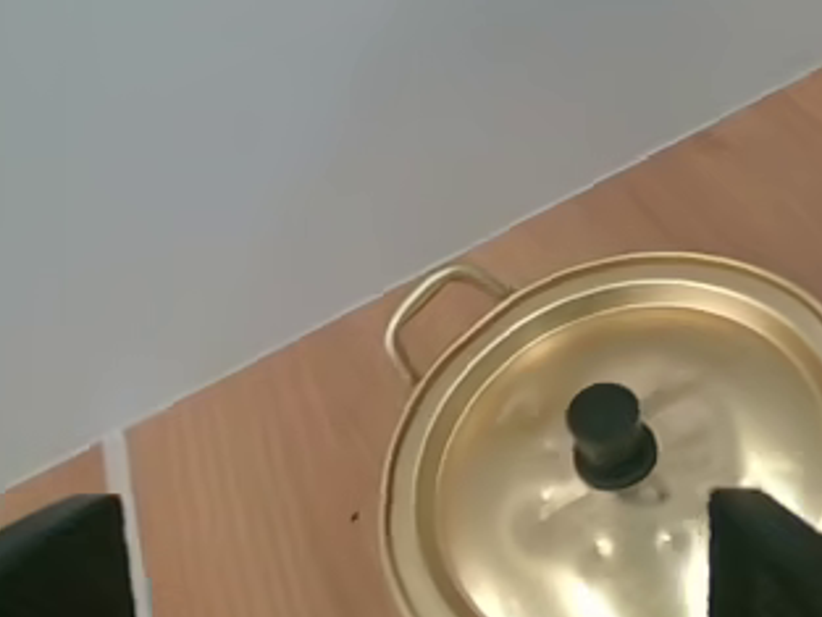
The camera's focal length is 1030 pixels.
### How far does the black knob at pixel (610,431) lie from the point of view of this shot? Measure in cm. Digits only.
31

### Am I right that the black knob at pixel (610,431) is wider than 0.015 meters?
yep

